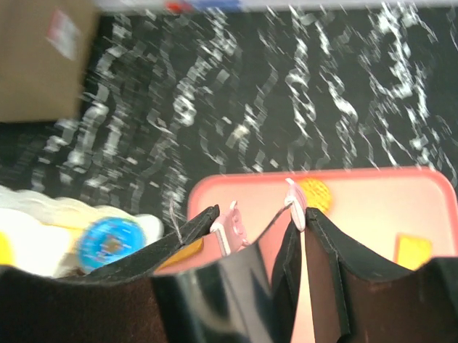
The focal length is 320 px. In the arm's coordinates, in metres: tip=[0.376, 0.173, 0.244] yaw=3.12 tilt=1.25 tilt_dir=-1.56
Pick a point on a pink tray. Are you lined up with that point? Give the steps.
Pink tray: pixel (393, 201)
Spot straight below the gripper: (290, 264)
Offset right in the picture: about 0.123 m
Offset up in the picture: about 0.069 m
Picture right, in the arm's axes = (cos(yaw), sin(yaw)) = (cos(3.12), sin(3.12)) = (-1.000, 0.022)
Picture up, in the arm's axes = (-sin(yaw), cos(yaw)) = (-0.022, -1.000)
Move = offset right * picture right + offset up * picture up = 0.123 * (-1.000, 0.022) + 0.069 * (-0.022, -1.000) = (-0.125, -0.066) m
Target = tip + move = (0.376, 0.173) + (-0.125, -0.066) = (0.251, 0.107) m
Distance to move = sqrt((-0.125)^2 + (-0.066)^2) = 0.141 m
Lined up (within 0.02 m)? 0.141 >= 0.02, so no
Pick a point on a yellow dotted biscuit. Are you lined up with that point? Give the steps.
Yellow dotted biscuit: pixel (318, 193)
Spot straight below the gripper: (290, 264)
Offset right in the picture: about 0.036 m
Offset up in the picture: about 0.077 m
Picture right, in the arm's axes = (cos(yaw), sin(yaw)) = (cos(3.12), sin(3.12)) = (-1.000, 0.022)
Picture up, in the arm's axes = (-sin(yaw), cos(yaw)) = (-0.022, -1.000)
Move = offset right * picture right + offset up * picture up = 0.036 * (-1.000, 0.022) + 0.077 * (-0.022, -1.000) = (-0.038, -0.076) m
Target = tip + move = (0.376, 0.173) + (-0.038, -0.076) = (0.338, 0.097) m
Distance to move = sqrt((-0.038)^2 + (-0.076)^2) = 0.085 m
Lined up (within 0.02 m)? 0.085 >= 0.02, so no
